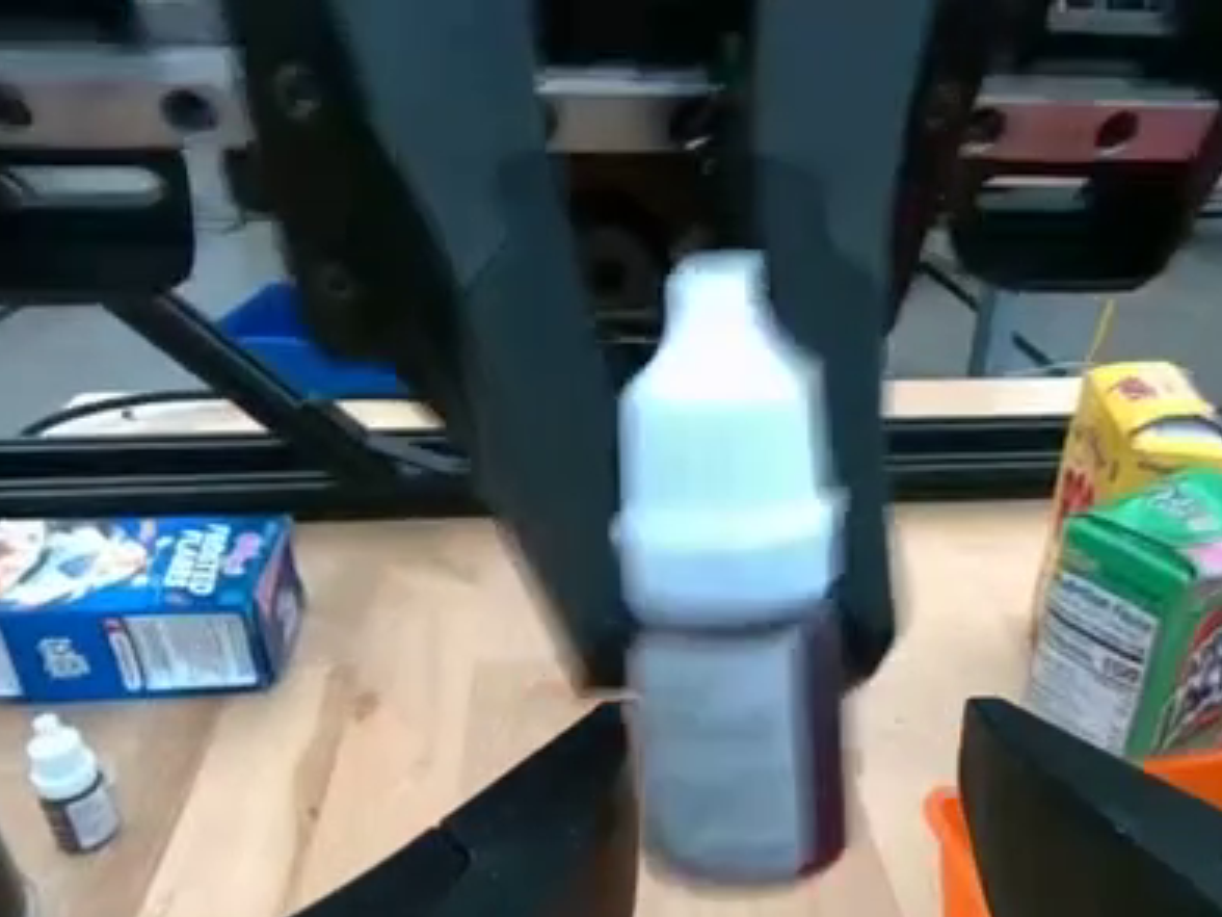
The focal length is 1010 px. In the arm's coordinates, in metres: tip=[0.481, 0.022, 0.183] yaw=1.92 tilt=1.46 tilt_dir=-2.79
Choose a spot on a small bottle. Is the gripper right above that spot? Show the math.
Small bottle: at (727, 594)
Going straight down, the gripper lands at: (796, 737)
Gap right in the image ≈ -0.009 m
Gap up in the image ≈ -0.021 m (as if seen from straight overhead; perspective puts the point's pixel above the landing spot)
Image right, in the arm's axes = (cos(yaw), sin(yaw)) = (cos(1.92), sin(1.92)) = (-0.342, 0.940)
Image up, in the arm's axes = (-sin(yaw), cos(yaw)) = (-0.940, -0.342)
Move = gap right × image right + gap up × image up = -0.009 × (-0.342, 0.940) + (-0.021) × (-0.940, -0.342) = (0.023, -0.001) m
New position = tip + move = (0.481, 0.022) + (0.023, -0.001) = (0.504, 0.021) m
Length of the move = √(0.023² + (-0.001)²) = 0.023 m
Lined up (within 0.02 m)? 0.023 ≥ 0.02, so no
